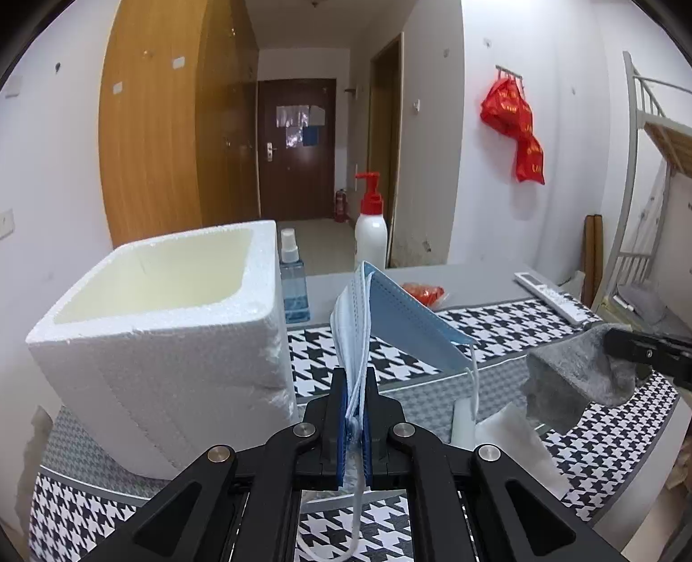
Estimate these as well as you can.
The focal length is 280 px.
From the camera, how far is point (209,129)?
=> 120.9 centimetres.
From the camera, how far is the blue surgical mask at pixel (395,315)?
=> 15.4 centimetres.
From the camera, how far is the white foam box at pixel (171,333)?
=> 10.1 centimetres.
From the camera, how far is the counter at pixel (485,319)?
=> 38.7 centimetres.
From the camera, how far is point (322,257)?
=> 258.5 centimetres.
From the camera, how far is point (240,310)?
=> 11.5 centimetres.
